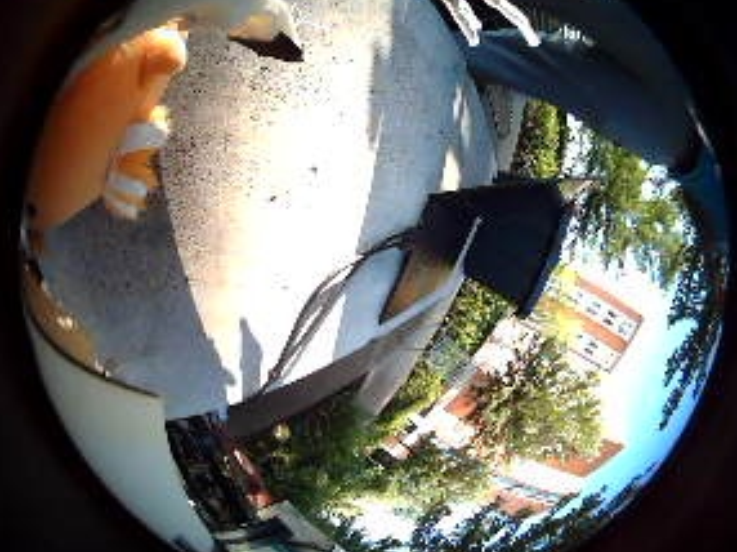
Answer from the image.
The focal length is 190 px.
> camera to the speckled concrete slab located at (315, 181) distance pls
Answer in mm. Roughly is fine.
Roughly 135 mm
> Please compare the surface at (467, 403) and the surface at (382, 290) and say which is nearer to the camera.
The surface at (382, 290)
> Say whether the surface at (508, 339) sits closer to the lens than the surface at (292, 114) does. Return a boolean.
False
